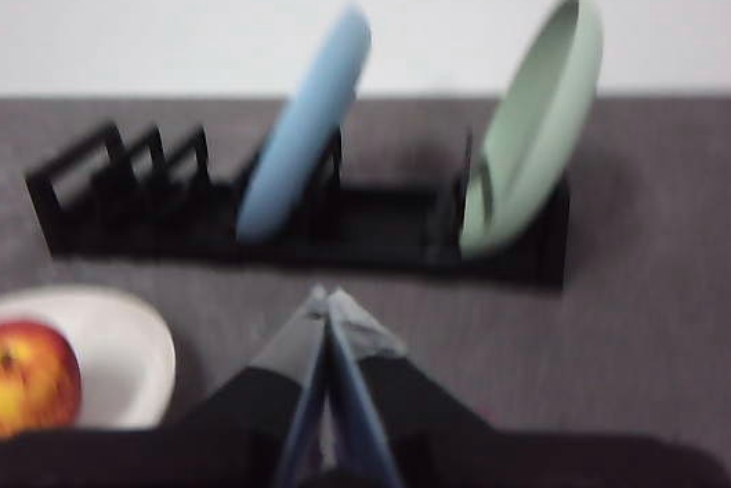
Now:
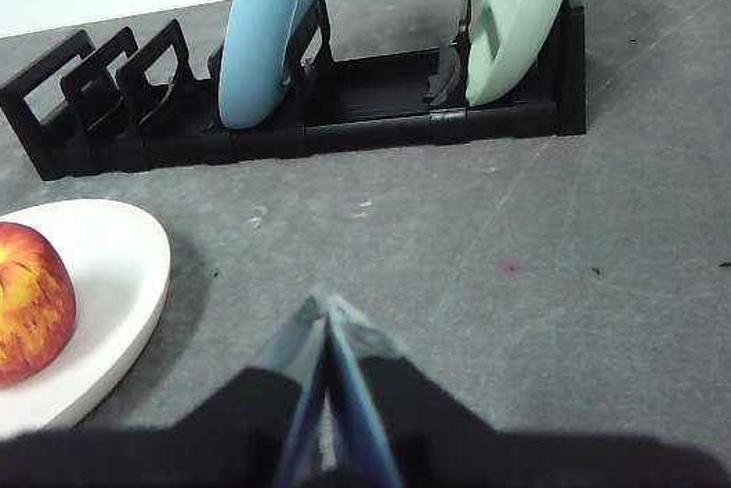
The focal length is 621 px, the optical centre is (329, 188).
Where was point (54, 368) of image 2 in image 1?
hidden
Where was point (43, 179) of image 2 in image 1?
[53, 256]
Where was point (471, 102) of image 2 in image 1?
[465, 255]
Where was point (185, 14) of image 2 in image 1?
[204, 109]
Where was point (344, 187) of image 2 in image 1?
hidden
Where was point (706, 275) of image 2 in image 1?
hidden
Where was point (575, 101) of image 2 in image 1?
[555, 264]
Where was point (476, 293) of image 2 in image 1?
hidden
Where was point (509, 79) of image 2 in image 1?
[499, 237]
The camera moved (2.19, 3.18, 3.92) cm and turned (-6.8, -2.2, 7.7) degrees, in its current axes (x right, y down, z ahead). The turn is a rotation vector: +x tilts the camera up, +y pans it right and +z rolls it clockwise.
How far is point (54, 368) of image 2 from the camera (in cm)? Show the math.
Match in image 1: hidden, so can't triangulate
Depth by eye ≈ 31.3 cm
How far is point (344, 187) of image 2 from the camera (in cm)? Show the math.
Match in image 1: hidden, so can't triangulate
Depth by eye ≈ 39.4 cm
